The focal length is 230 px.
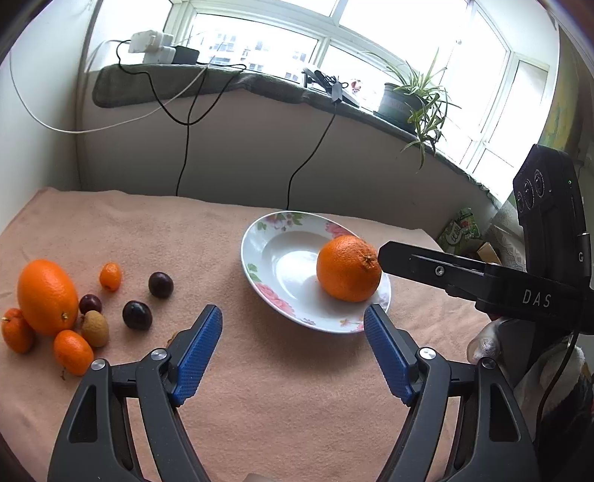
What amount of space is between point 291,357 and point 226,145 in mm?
378

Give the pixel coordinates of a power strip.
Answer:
(151,46)

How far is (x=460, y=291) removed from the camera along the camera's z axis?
0.284 ft

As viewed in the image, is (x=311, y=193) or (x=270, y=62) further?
(x=270, y=62)

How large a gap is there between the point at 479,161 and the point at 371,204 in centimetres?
183.9

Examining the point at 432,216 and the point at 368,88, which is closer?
the point at 432,216

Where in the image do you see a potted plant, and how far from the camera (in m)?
(410, 99), 0.437 m

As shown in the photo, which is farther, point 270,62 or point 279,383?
point 270,62

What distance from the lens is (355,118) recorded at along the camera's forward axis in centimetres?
43.1

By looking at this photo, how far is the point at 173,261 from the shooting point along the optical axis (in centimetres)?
22.0

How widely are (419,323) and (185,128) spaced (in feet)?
1.625

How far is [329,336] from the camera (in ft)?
0.702

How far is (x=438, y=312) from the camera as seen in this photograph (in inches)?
11.59

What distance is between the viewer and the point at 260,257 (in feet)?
0.800

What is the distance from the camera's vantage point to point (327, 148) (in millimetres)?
462

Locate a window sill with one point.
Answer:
(260, 87)

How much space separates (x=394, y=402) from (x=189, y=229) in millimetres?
300

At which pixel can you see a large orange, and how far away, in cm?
(348,268), 22.7 cm

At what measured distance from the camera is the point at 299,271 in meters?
0.269

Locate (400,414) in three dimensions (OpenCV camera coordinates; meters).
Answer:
(0.101, 0.165, 0.157)

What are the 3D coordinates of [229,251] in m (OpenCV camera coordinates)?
(-0.079, 0.012, 0.259)

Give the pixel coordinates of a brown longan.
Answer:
(95,329)
